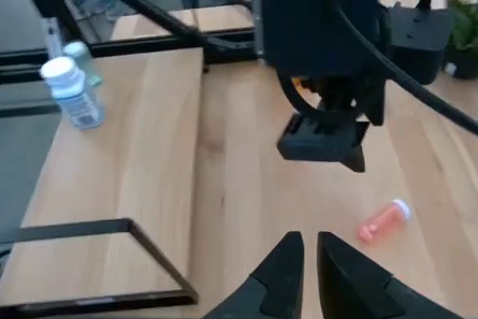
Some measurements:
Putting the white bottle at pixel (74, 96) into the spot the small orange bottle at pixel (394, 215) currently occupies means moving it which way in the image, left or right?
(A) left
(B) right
(B) right
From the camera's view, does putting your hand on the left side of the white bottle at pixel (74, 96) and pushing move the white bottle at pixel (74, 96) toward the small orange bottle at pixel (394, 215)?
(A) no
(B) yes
(B) yes
